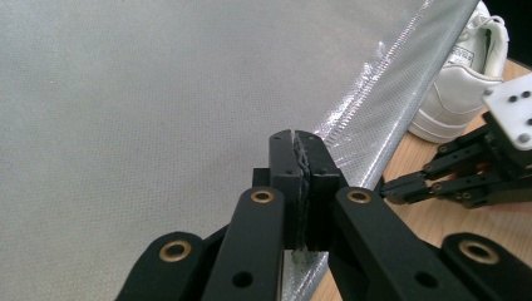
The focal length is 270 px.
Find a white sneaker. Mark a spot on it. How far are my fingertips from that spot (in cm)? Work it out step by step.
Where the fingertips would meet: at (290, 155), depth ≈ 11.2 cm
White sneaker: at (457, 99), depth ≈ 28.8 cm
Forward = object depth − fingertip depth = 28.8 − 11.2 = 17.6 cm
Right of the fingertips ≈ 19.4 cm
Down from the fingertips ≈ -5.6 cm
Distance = √(forward² + right² + down²) = √(17.6² + 19.4² + (-5.6)²) = 26.8 cm
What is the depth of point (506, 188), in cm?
21.1
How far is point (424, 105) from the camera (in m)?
0.315
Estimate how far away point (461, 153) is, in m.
0.247
